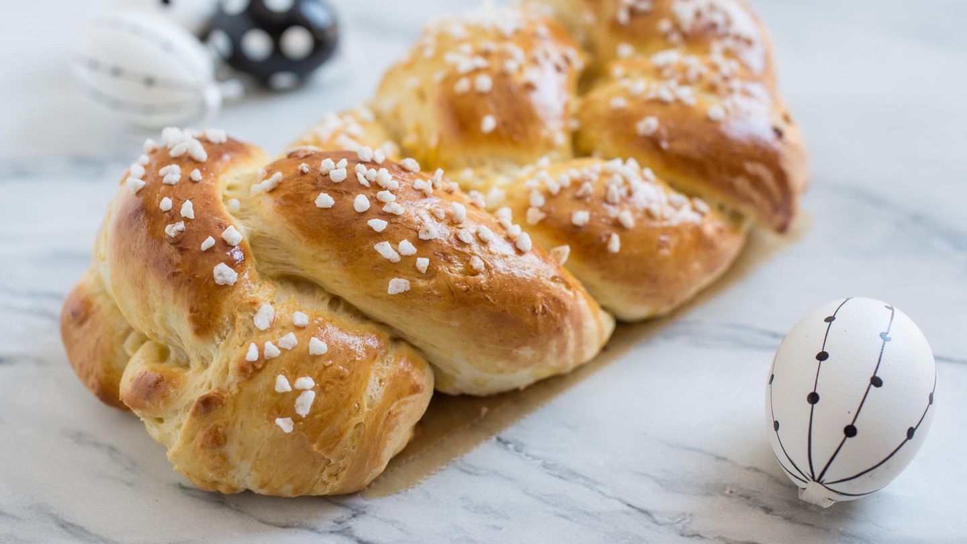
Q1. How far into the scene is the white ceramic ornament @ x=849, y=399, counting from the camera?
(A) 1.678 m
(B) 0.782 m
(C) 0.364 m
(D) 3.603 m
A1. (C) 0.364 m

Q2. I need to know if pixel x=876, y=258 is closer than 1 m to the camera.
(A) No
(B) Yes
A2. (B) Yes

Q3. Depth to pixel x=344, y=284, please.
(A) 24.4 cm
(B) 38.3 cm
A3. (B) 38.3 cm

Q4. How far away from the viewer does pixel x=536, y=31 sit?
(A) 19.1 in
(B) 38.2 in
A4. (A) 19.1 in

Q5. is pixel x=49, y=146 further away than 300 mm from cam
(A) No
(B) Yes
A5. (B) Yes

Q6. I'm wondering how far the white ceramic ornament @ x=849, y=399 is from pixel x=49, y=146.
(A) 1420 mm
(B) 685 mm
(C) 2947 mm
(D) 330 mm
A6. (D) 330 mm

